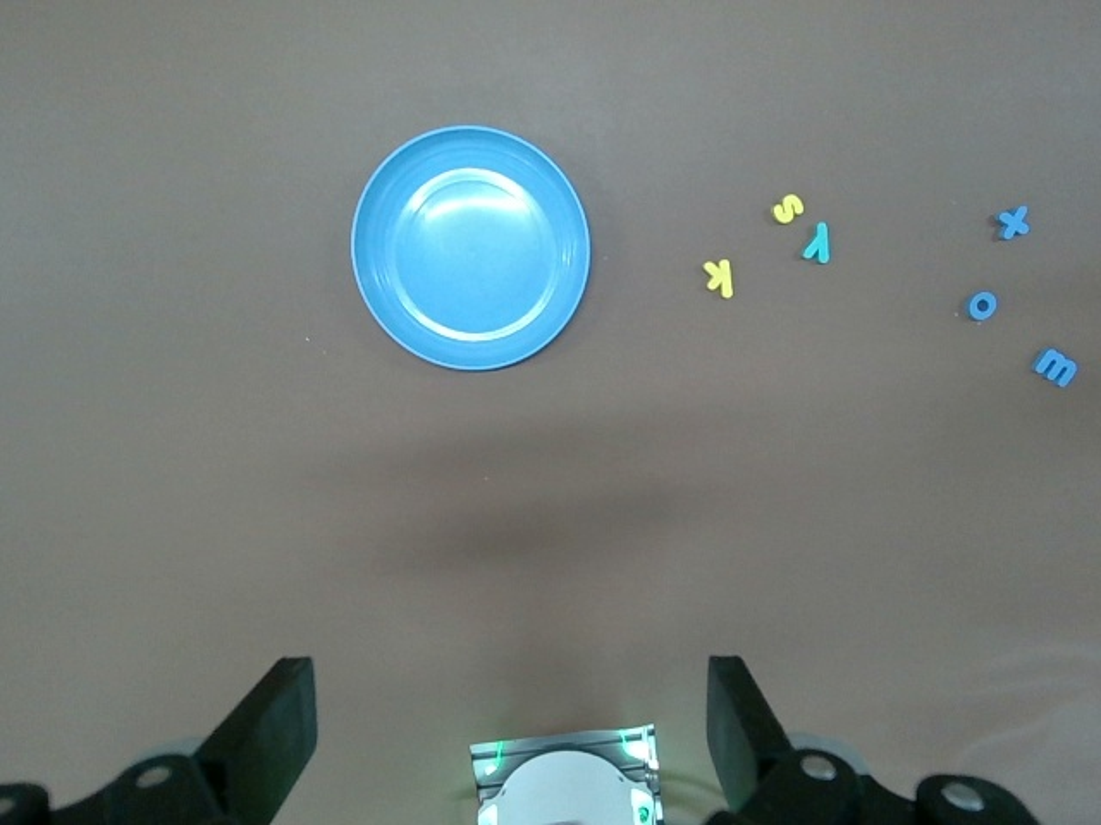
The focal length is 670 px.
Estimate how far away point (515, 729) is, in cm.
68.6
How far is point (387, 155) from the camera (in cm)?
55.3
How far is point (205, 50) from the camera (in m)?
0.528
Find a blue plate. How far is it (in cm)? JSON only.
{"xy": [468, 227], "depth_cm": 56.4}
